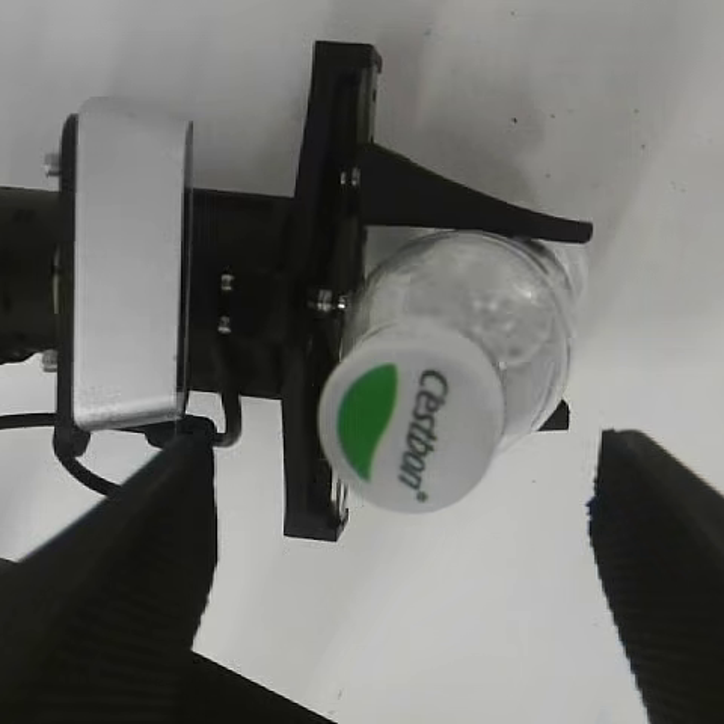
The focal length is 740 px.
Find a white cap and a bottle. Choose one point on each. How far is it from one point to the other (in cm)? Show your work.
White cap: pixel (412, 406), depth: about 12.2 cm
Bottle: pixel (451, 408), depth: about 12.1 cm
Offset across the image: about 0.6 cm
Depth offset = 12.2 - 12.1 = 0.1 cm
Distance = sqrt(offset across the image^2 + depth offset^2) = sqrt(0.6^2 + 0.1^2) = 0.6 cm
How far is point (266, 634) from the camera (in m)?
0.353
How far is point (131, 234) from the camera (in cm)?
15.6
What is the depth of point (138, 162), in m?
0.154
